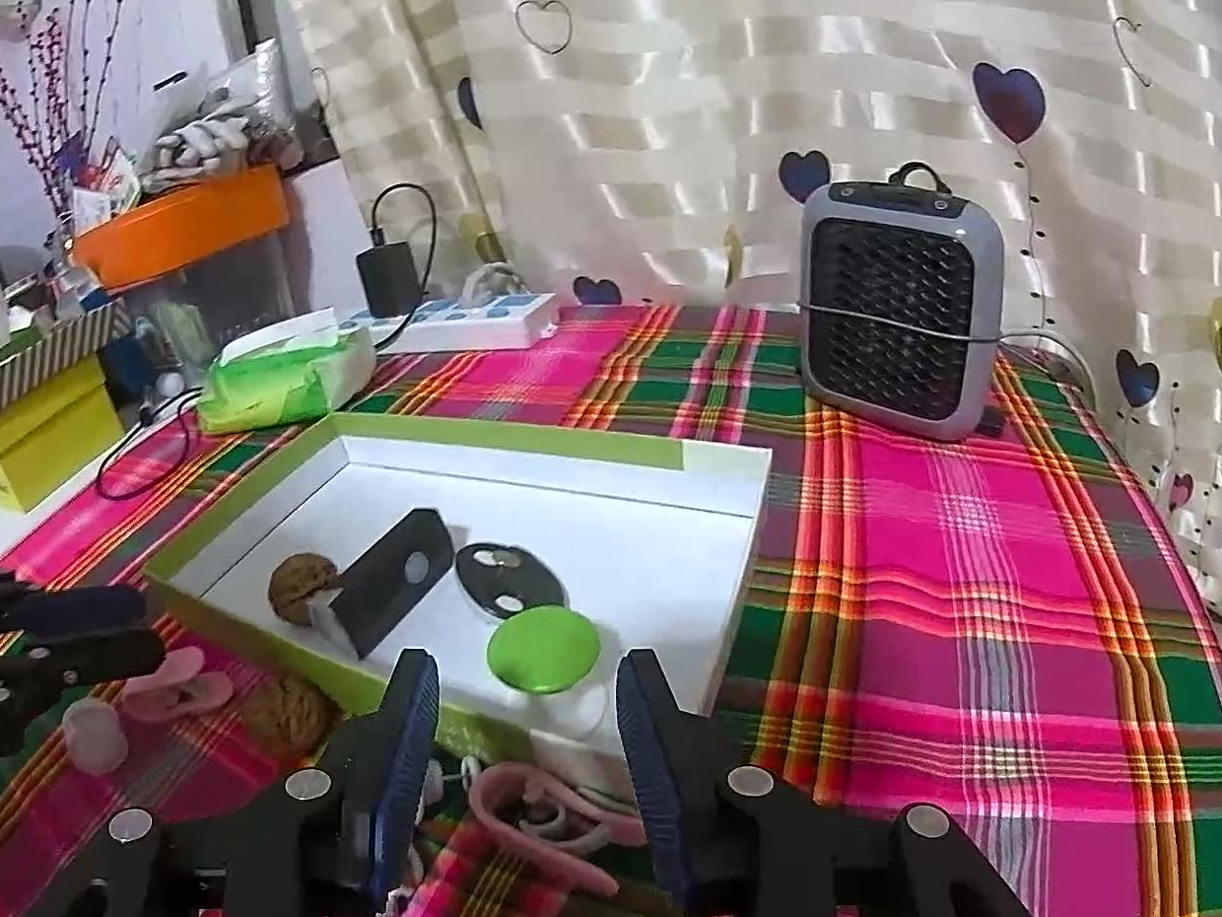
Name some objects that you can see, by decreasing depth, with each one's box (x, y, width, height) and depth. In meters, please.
black power adapter: [357, 182, 81, 168]; 0.520 m
white power strip: [339, 295, 223, 60]; 0.467 m
green tissue pack: [196, 309, 179, 126]; 0.425 m
gray portable heater: [801, 180, 203, 260]; 0.252 m
black oval object: [455, 542, 111, 78]; 0.218 m
green round lid: [487, 605, 113, 89]; 0.175 m
pink hair clip: [468, 762, 178, 135]; 0.145 m

